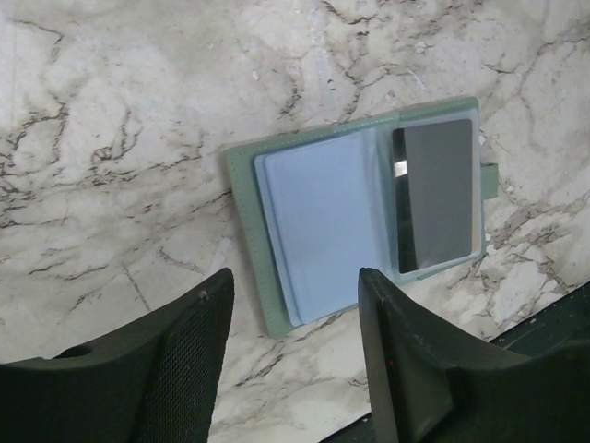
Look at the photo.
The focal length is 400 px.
camera proximity the sage-green wallet at (244, 185) vs the dark credit card at (440, 194): The sage-green wallet
point (407, 196) distance from viewpoint: 224 mm
point (267, 106) depth: 196 mm
depth reading for point (162, 77): 177 mm
point (139, 140) farther than point (208, 296) by: 68 mm
the sage-green wallet at (244, 185) → the dark credit card at (440, 194) length: 115 mm
